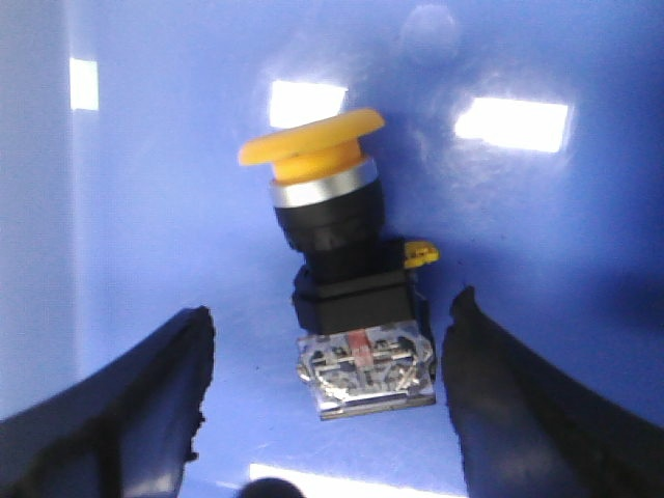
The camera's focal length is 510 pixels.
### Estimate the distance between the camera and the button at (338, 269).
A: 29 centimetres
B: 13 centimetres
B

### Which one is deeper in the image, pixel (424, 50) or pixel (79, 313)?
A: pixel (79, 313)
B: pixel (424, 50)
A

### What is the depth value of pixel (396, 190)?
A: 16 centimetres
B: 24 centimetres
A

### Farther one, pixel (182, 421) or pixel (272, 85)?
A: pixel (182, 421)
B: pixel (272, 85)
B

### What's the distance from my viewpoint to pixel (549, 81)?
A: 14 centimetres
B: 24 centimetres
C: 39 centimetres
A

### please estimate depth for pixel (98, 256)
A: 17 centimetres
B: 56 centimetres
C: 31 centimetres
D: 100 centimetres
A

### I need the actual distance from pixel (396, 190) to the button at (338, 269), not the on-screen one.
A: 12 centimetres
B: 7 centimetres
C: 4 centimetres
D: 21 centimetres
C

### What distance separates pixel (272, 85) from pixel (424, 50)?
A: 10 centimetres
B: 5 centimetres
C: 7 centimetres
B

